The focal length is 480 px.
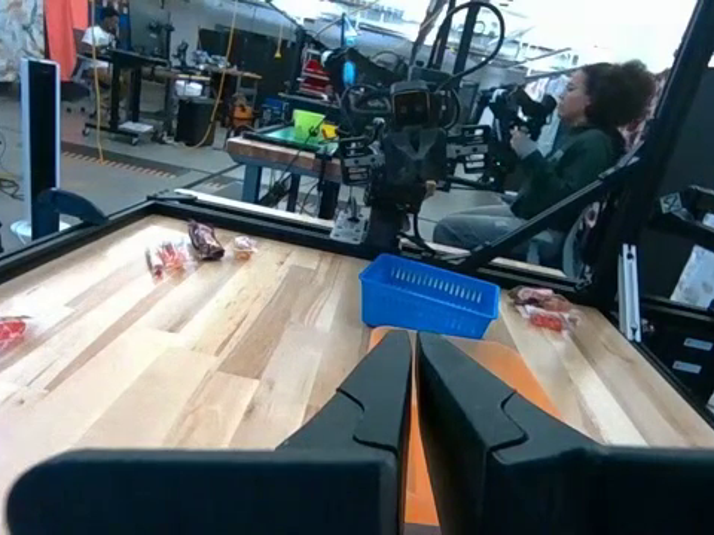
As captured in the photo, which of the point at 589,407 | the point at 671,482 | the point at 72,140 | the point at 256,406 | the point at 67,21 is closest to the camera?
the point at 671,482

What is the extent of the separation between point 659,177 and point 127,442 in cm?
74.9

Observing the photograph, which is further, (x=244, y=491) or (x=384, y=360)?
(x=384, y=360)

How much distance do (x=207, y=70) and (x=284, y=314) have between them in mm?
4451

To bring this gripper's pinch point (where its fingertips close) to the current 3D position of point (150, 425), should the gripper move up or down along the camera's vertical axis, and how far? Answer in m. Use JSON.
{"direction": "down", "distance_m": 0.091}

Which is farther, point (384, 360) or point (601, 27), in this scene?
point (601, 27)

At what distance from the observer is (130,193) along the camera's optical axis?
3613mm

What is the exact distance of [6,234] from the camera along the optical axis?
2634mm

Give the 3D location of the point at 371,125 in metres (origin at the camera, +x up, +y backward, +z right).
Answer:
(0.186, -0.634, 0.019)

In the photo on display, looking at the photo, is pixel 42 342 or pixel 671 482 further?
pixel 42 342

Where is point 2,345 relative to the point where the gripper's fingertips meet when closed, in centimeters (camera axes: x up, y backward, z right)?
(-4.2, -27.7, -29.4)

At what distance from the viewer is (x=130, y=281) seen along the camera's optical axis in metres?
0.54

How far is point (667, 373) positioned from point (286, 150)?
1451mm

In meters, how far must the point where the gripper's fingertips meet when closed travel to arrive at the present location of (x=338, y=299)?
0.49

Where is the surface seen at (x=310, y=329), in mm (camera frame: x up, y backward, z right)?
(-66, -514, -49)

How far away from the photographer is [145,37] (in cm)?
423.3

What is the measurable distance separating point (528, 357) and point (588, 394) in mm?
77

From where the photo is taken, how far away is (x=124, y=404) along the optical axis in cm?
35.3

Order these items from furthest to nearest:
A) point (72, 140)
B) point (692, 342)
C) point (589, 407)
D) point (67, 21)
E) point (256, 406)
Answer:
1. point (72, 140)
2. point (67, 21)
3. point (692, 342)
4. point (589, 407)
5. point (256, 406)

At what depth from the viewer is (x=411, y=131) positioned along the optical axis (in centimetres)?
59.7

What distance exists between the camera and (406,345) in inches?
3.73

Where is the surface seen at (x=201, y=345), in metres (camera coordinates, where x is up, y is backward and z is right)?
(-0.072, -0.447, -0.142)

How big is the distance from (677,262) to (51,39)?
4.77m

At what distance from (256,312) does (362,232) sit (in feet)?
1.07

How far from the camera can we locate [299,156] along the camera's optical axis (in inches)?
68.87

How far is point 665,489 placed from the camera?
0.112 feet

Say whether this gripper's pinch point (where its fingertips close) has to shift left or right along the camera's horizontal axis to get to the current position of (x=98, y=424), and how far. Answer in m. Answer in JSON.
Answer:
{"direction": "left", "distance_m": 0.189}
